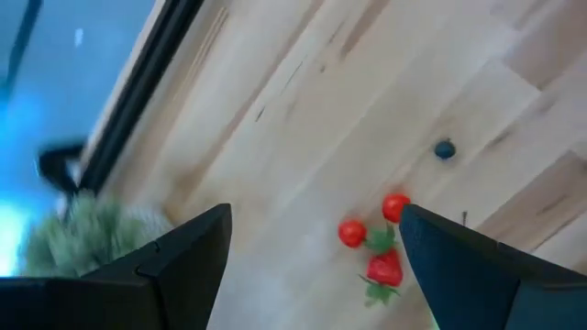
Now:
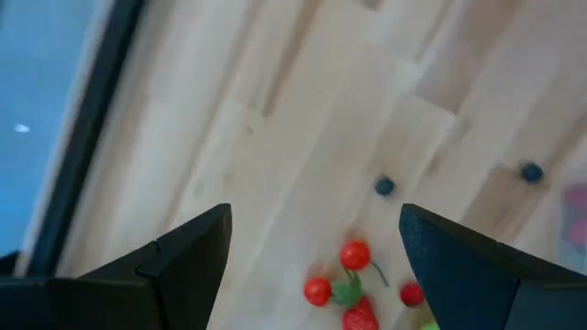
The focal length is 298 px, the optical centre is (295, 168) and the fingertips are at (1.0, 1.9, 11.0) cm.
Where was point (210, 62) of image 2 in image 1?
out of view
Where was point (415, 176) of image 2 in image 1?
[480, 145]
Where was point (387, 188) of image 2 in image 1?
[446, 152]
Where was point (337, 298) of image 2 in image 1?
[370, 243]
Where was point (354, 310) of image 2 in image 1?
[382, 257]
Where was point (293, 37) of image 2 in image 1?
out of view
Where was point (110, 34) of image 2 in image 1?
out of view
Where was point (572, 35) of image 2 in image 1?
out of view
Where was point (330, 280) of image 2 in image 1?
[366, 226]
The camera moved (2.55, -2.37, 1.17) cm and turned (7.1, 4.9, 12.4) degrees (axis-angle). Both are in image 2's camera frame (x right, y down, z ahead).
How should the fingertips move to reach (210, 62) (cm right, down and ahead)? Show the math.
Same point in image 1: out of view, so can't triangulate
Estimated depth: about 25.5 cm
Right of the camera = (x - centre x) * depth / focal length = (210 - 295) * 25.5 / 298 = -7.3 cm
Down from the camera = (y - centre y) * depth / focal length = (62 - 168) * 25.5 / 298 = -9.1 cm
Offset = (right, down, depth) - fingertips = (-7.3, -9.1, 25.5) - (1.0, 1.9, 11.0) = (-8.3, -11.0, 14.5) cm
Would the fingertips close on that exact spot? no
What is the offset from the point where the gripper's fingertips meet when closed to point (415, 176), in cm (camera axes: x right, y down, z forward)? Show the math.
Same point in image 1: (480, 145)
Lens distortion: small
Corrected for the turn = (480, 145) rotated by (-7.1, -4.9, -12.4) degrees = (440, 148)
Shift in y = 148 - 176 = -28 px
Pixels from centre = 148 - 168 = -20 px
Depth = (focal length * move down - pixels from centre * move ahead) / shift = (298 * (-2.37) - (-20) * 1.17) / (-28) = (-706.26 - (-23.4)) / (-28) = -682.86 / (-28) = 24.4 cm
Right of the camera = (x - centre x) * depth / focal length = (415 - 295) * 24.4 / 298 = 9.8 cm
Down from the camera = (y - centre y) * depth / focal length = (176 - 168) * 24.4 / 298 = 0.7 cm
Offset = (right, down, depth) - fingertips = (9.8, 0.7, 24.4) - (1.0, 1.9, 11.0) = (8.8, -1.2, 13.4) cm
Would the fingertips close on that exact spot? no
